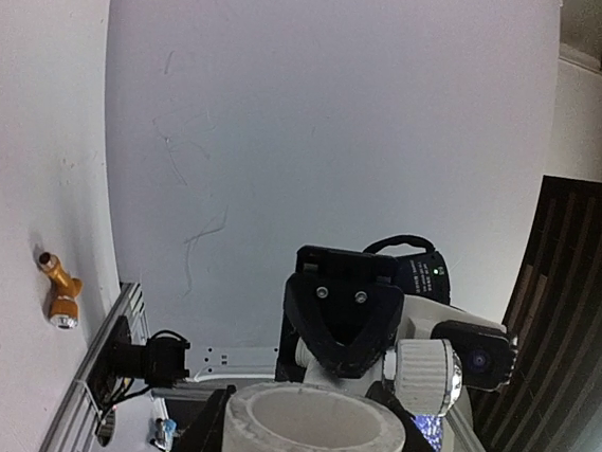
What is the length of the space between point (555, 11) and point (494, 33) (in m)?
0.219

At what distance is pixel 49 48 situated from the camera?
1.110 ft

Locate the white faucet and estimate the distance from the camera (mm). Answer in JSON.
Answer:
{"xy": [423, 374], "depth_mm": 143}

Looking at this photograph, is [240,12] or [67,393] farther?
[240,12]

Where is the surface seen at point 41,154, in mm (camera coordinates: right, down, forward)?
(-323, -88, 363)

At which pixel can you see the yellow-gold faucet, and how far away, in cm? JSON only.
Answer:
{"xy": [58, 292], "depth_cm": 40.0}

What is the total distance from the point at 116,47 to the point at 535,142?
91.4 centimetres

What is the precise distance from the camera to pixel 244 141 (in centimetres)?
64.2

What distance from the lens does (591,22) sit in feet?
3.258

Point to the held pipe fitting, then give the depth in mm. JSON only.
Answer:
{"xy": [306, 430], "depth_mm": 78}

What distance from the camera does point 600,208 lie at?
56.81 inches

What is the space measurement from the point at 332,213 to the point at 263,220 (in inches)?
5.37

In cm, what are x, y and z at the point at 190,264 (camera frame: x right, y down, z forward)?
(-22.6, 7.8, 71.4)

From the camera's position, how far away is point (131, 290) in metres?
0.685

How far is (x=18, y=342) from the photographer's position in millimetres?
305

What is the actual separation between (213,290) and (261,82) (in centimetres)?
43.2

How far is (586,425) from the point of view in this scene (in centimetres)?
133.8

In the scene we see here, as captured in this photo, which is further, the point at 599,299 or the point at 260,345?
the point at 599,299

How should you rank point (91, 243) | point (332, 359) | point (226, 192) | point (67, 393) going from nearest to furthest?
point (332, 359) → point (67, 393) → point (91, 243) → point (226, 192)

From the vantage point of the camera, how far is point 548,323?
71.50 inches
